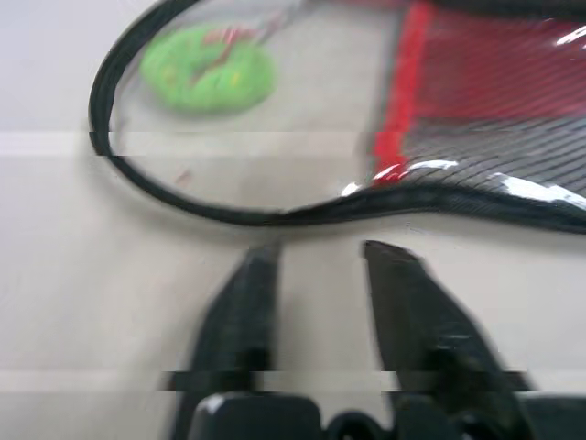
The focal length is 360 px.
**Range to the surface at (383, 155), in centimetres? Digits only.**
14.3

**What depth would a depth sensor at the camera report for the surface at (250, 289), in centimetres? Digits only.**
7.8

**Could you estimate how far the surface at (549, 117) is from the camera, in centimetres? Digits only.**
14.5

**Say whether the surface at (542, 181) sits closer to the lens than the surface at (356, 90) does. True or false?**
True

